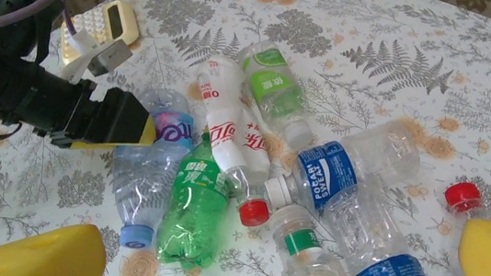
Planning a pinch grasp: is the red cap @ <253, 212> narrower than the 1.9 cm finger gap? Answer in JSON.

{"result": false}

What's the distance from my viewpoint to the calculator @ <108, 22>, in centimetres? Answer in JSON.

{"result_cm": 63.6}

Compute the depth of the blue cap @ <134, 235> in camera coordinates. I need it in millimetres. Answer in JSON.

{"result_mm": 361}

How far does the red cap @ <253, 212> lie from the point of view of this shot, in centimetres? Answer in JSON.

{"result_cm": 35.5}

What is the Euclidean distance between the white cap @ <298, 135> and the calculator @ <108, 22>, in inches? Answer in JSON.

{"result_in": 17.1}

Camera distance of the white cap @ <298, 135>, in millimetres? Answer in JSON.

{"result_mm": 413}

